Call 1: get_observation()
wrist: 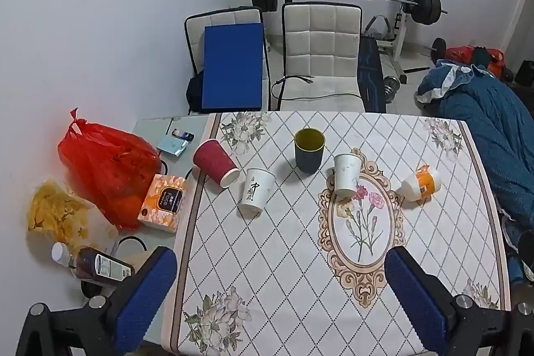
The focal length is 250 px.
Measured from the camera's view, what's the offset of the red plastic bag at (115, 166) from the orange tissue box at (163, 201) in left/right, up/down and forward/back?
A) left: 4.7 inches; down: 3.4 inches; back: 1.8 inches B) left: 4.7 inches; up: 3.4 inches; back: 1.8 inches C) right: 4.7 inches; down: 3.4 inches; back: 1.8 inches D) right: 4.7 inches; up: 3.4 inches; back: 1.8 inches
B
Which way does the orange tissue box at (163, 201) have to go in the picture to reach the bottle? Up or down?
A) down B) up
A
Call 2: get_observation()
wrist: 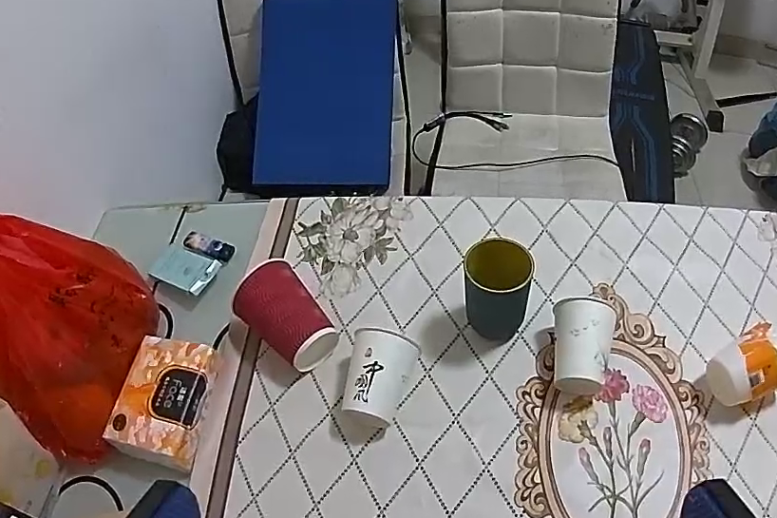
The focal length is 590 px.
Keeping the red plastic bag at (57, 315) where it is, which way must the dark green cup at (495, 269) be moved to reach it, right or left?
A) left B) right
A
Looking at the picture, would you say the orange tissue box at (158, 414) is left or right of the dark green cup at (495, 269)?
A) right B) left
B
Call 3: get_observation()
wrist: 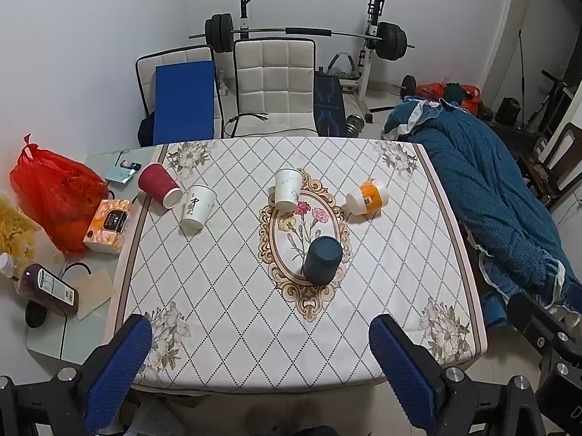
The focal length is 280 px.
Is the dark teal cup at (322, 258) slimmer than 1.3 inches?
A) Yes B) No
B
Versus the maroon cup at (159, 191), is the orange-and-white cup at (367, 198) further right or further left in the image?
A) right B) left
A
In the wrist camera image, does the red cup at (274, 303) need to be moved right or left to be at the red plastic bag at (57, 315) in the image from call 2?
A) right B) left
B
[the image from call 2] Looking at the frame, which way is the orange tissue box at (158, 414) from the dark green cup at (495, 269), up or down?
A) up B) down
B
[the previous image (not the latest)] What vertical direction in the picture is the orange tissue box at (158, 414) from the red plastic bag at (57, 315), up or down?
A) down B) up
A
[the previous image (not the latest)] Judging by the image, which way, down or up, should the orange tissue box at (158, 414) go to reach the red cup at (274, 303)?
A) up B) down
A
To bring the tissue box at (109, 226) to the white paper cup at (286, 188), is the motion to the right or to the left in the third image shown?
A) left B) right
B
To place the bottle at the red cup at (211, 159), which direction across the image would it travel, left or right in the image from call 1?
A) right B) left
A
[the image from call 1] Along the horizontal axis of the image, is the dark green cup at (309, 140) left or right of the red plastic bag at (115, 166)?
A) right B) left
A
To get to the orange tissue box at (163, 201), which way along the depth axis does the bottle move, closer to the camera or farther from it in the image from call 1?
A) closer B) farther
B
